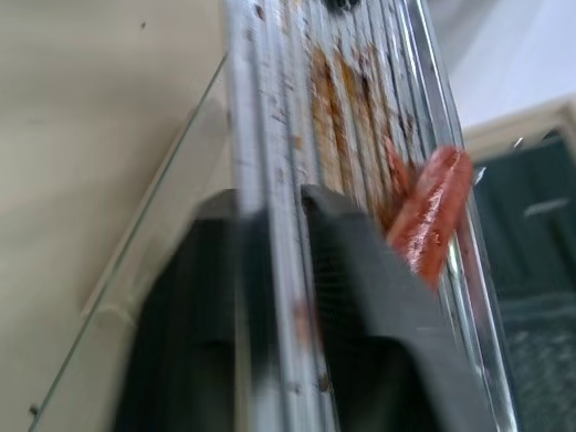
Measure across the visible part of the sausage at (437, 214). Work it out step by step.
Physical span ≈ 1.9 cm
Edges: (405, 202), (459, 222)
Span in the image = √((459 - 405)² + (222 - 202)²) = 58 px
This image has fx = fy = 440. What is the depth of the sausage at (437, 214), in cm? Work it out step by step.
Distance from the camera = focal length · physical span / span in the image = 440 · 1.9 / 58 = 14.4 cm
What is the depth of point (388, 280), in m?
0.067
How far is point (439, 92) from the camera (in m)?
0.212
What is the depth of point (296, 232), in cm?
9.4
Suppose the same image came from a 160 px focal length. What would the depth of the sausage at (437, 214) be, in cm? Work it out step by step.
Distance from the camera = focal length · physical span / span in the image = 160 · 1.9 / 58 = 5.2 cm
